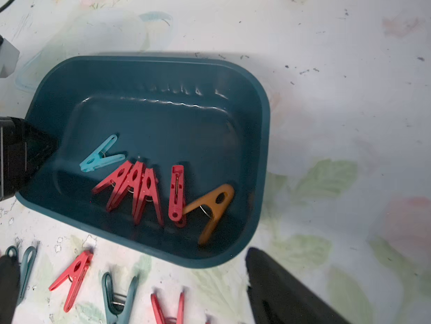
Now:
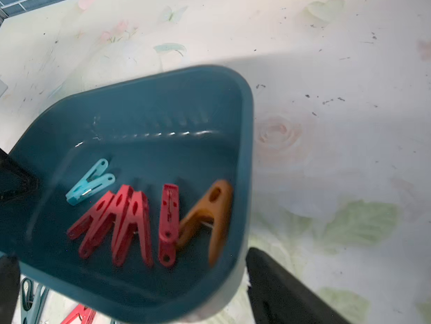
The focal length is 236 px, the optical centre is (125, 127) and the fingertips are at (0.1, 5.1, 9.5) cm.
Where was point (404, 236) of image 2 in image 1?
[362, 187]
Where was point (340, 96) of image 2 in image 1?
[315, 67]
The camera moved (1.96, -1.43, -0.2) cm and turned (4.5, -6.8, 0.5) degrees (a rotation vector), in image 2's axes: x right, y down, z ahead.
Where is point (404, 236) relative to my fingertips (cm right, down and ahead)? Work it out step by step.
In image 1: (362, 187)
Lens distortion: small
Corrected for the turn = (362, 187) rotated by (-4.5, 6.8, -0.5) degrees = (435, 215)
Parallax in x = 435 - 404 = 31 px
Pixels from centre = 435 - 125 = 310 px
Depth = (focal length * move right - pixels from centre * move ahead) / parallax = (236 * 1.96 - 310 * (-0.2)) / 31 = (462.56 - (-62)) / 31 = 524.56 / 31 = 16.9 cm
Right of the camera ~ 20.1 cm
Down from the camera ~ 7.3 cm
Offset = (right, down, depth) - fingertips = (20.1, 7.3, 16.9) - (0.1, 5.1, 9.5) = (20.0, 2.2, 7.4) cm
Would the fingertips close on that exact spot? no
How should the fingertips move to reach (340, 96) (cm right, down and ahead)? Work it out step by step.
In image 1: (315, 67)
Lens distortion: small
Corrected for the turn = (315, 67) rotated by (-4.5, 6.8, -0.5) degrees = (362, 79)
Parallax in x = 362 - 340 = 22 px
Pixels from centre = 362 - 125 = 237 px
Depth = (focal length * move right - pixels from centre * move ahead) / parallax = (236 * 1.96 - 237 * (-0.2)) / 22 = (462.56 - (-47.4)) / 22 = 509.96 / 22 = 23.2 cm
Right of the camera ~ 21.2 cm
Down from the camera ~ -2.8 cm
Offset = (right, down, depth) - fingertips = (21.2, -2.8, 23.2) - (0.1, 5.1, 9.5) = (21.1, -7.9, 13.7) cm
Would the fingertips close on that exact spot? no
